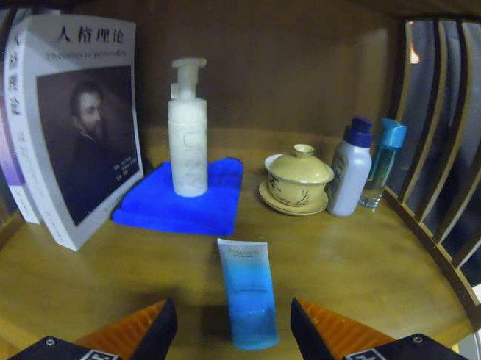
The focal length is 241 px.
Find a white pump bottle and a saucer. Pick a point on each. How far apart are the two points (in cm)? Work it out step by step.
White pump bottle: pixel (188, 129), depth ~ 23.4 cm
Saucer: pixel (293, 211), depth ~ 27.0 cm
Difference in the image plane ~ 15.0 cm
Depth difference = 27.0 - 23.4 = 3.6 cm
Total distance = sqrt(difference in the image plane**2 + depth difference**2) = sqrt(15.0**2 + 3.6**2) = 15.4 cm
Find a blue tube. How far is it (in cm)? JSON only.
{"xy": [247, 293], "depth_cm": 15.7}
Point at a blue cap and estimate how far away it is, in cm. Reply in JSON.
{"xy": [358, 134], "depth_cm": 22.8}
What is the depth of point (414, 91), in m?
0.24
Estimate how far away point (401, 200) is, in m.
0.29
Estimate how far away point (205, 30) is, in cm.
24.3
